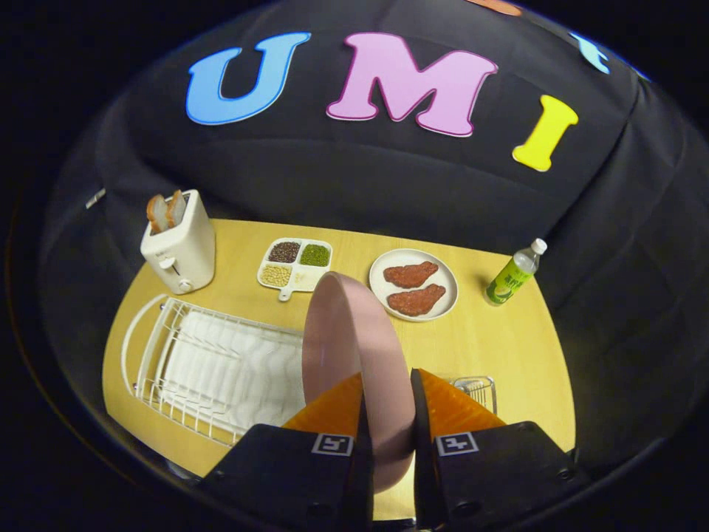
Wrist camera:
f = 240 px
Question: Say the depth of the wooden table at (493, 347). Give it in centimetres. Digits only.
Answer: 41.6

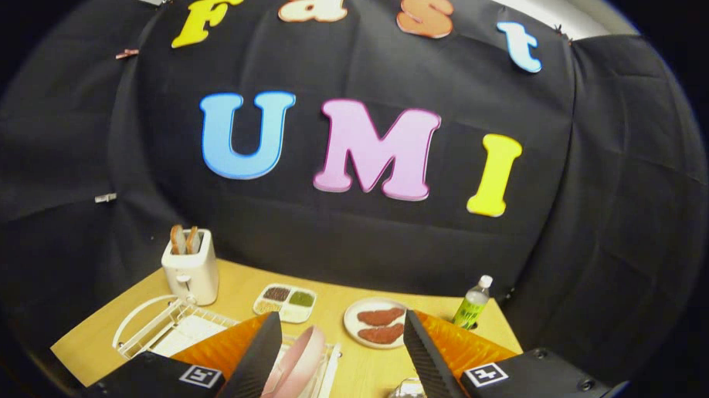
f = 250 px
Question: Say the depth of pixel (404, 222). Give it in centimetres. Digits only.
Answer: 78.6

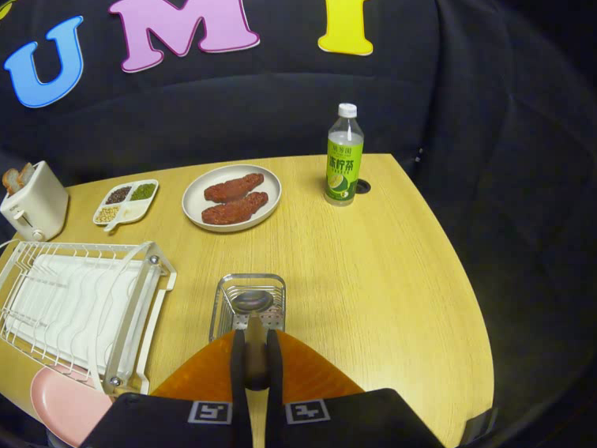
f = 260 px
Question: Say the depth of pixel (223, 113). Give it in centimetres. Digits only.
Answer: 59.7

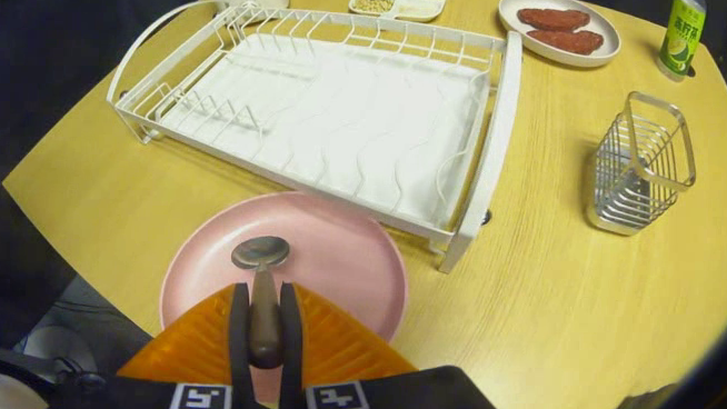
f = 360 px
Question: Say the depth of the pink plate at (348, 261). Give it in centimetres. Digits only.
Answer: 29.0

